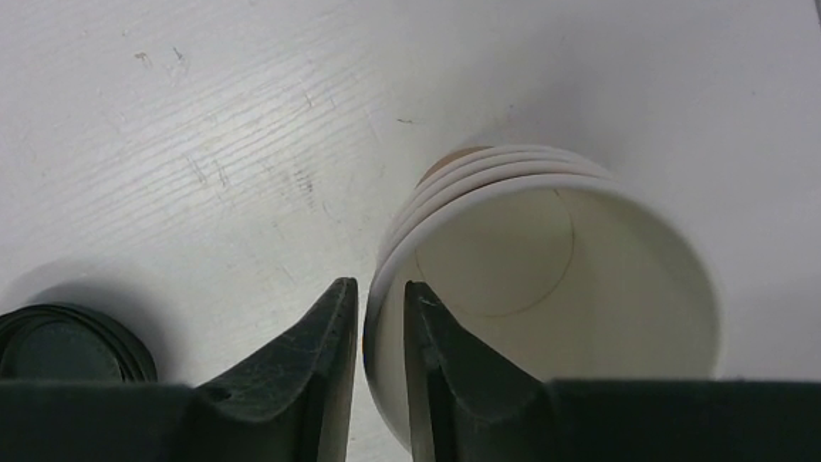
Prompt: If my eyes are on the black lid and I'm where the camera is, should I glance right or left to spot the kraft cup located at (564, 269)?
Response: right

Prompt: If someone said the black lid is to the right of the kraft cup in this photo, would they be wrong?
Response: yes

